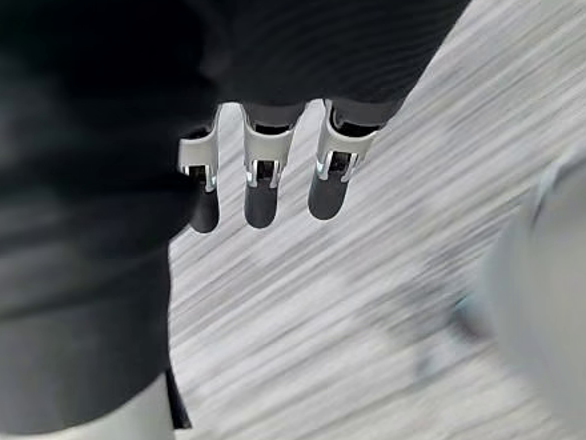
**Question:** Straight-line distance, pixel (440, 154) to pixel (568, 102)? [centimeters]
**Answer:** About 14 centimeters, straight-line.

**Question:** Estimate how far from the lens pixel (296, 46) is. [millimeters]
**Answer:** Somewhere near 77 millimeters.

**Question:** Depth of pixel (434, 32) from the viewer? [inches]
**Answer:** Maybe 3 inches.

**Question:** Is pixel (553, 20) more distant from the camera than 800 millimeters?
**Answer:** no

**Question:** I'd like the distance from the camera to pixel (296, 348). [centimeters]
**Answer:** I'd estimate 62 centimeters.

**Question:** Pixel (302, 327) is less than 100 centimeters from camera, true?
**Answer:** yes

